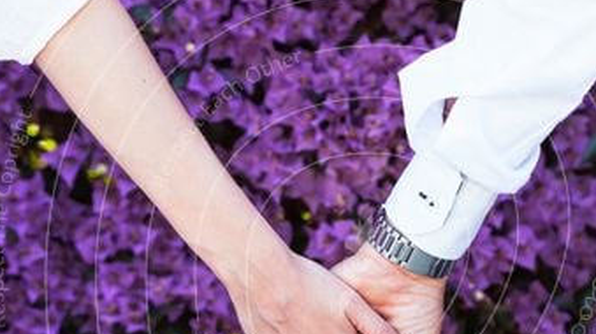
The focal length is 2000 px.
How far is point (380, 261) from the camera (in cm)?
145.0
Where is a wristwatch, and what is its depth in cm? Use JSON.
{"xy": [403, 248], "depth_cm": 142.5}
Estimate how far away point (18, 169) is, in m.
1.596
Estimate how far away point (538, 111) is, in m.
1.324
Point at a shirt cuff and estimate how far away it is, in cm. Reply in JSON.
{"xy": [438, 206], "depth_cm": 138.1}
